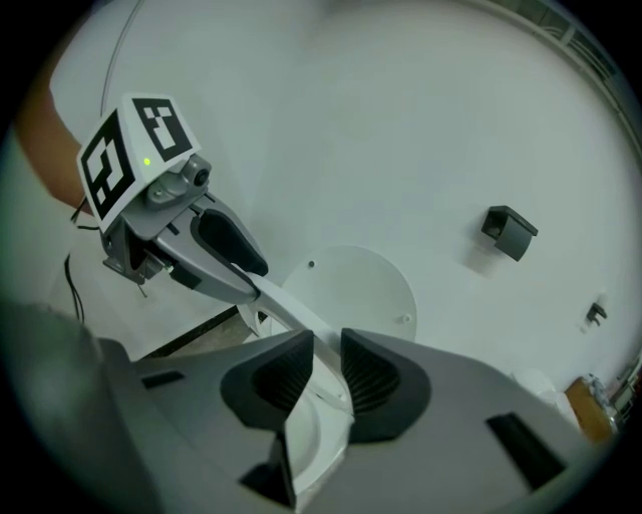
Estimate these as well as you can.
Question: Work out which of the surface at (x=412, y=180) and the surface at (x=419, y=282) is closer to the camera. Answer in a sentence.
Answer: Checking the surface at (x=412, y=180) against the surface at (x=419, y=282), the one with less depth is the surface at (x=412, y=180).

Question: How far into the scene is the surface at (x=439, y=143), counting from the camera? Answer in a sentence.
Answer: The range from the camera to the surface at (x=439, y=143) is 39 cm.

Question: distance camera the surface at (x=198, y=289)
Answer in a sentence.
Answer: Seen from the camera, the surface at (x=198, y=289) lies at a depth of 10 cm.

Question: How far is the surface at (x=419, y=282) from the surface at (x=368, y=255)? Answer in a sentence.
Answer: A straight line from the surface at (x=419, y=282) to the surface at (x=368, y=255) would be 38 cm long.

